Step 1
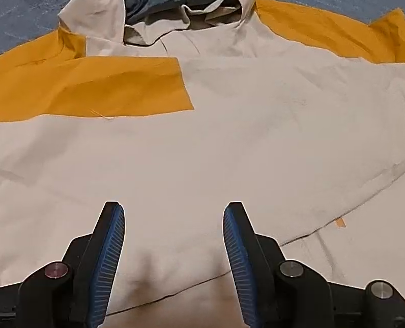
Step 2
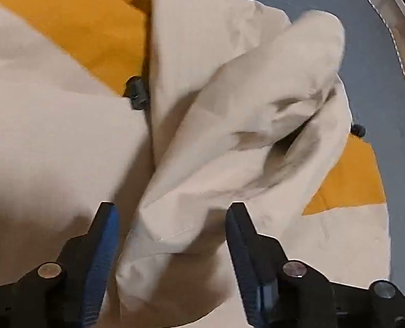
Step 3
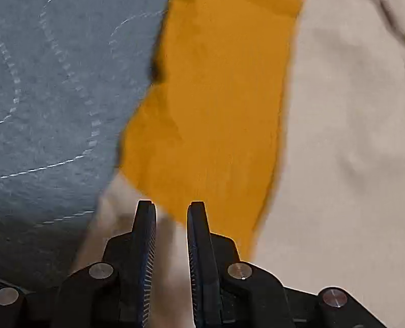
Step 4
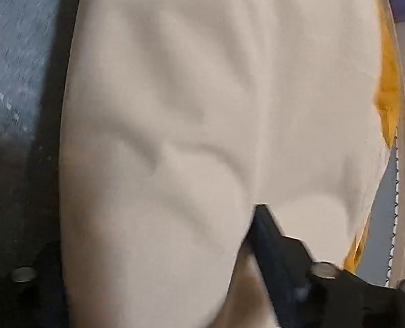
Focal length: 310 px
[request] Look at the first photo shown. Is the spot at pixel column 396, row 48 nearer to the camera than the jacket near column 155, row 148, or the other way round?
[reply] the jacket near column 155, row 148
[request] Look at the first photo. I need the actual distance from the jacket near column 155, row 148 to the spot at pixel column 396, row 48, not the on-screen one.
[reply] 37.7 centimetres
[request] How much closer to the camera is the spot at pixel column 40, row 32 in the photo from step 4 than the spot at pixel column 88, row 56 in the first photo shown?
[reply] 17.4 centimetres
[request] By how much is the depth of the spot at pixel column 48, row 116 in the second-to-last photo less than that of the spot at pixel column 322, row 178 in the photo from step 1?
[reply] 10.0 centimetres
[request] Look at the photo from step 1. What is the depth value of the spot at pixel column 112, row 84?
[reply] 27.9 centimetres
